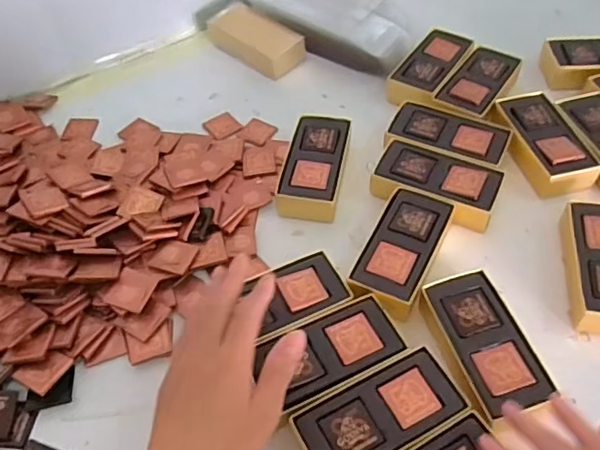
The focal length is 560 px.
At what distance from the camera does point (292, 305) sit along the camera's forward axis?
1.454 feet

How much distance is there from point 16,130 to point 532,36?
0.63 m

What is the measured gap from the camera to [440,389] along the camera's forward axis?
39.9 centimetres

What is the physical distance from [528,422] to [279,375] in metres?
0.16

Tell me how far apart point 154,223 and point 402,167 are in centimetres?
23.7

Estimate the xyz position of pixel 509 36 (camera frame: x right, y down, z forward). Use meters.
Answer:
(0.270, -0.242, 0.717)

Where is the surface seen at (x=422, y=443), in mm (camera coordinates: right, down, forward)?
(82, 145, 377)

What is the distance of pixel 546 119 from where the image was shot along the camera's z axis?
566 mm

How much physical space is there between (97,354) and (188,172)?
0.20m

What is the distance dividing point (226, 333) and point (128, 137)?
1.096ft

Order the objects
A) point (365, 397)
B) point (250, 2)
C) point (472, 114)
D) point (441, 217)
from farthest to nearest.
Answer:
1. point (250, 2)
2. point (472, 114)
3. point (441, 217)
4. point (365, 397)

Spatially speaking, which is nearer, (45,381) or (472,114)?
(45,381)

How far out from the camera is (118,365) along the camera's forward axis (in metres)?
0.46

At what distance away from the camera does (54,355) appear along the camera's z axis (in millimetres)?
445

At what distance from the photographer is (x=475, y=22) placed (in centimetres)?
73.7

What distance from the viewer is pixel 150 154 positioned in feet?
1.93

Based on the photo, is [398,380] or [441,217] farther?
[441,217]

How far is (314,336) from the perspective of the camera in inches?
16.75

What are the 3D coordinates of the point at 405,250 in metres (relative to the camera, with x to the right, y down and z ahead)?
(0.089, 0.021, 0.473)

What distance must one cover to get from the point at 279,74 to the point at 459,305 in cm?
37.2

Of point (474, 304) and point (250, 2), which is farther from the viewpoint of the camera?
point (250, 2)

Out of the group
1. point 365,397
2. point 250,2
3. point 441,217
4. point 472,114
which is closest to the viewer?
point 365,397

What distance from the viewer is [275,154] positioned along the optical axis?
0.59 meters
